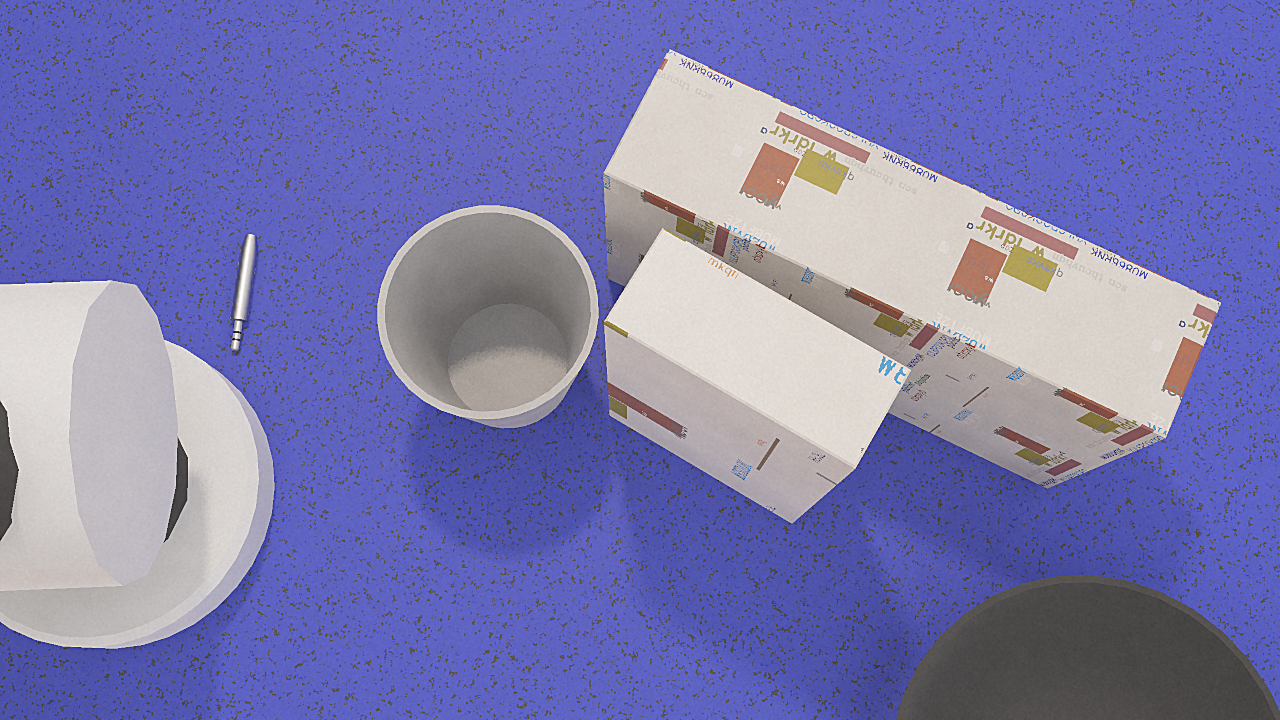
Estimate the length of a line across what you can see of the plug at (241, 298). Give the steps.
Physical size ≈ 5.5 cm
Edge pixels: (234, 350), (251, 234)
Size in pixels = √((251 − 234)² + (350 − 234)²) = 117 px
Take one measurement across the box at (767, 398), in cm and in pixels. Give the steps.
Physical size ≈ 9.5 cm
Edge pixels: (612, 309), (863, 453)
Size in pixels = √((863 − 612)² + (453 − 309)²) = 289 px
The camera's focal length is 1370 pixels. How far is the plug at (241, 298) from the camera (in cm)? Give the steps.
Depth = focal length × physical size ÷ size in pixels = 1370 × 5.5 ÷ 117 = 64.4 cm
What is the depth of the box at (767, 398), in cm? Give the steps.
Depth = focal length × physical size ÷ size in pixels = 1370 × 9.5 ÷ 289 = 45.0 cm
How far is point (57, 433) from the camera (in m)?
0.417
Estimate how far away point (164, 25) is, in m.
0.668
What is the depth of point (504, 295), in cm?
62.6
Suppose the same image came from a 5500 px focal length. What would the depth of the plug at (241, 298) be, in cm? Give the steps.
Depth = focal length × physical size ÷ size in pixels = 5500 × 5.5 ÷ 117 = 258.5 cm
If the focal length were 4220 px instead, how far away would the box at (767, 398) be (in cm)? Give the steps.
Depth = focal length × physical size ÷ size in pixels = 4220 × 9.5 ÷ 289 = 138.7 cm
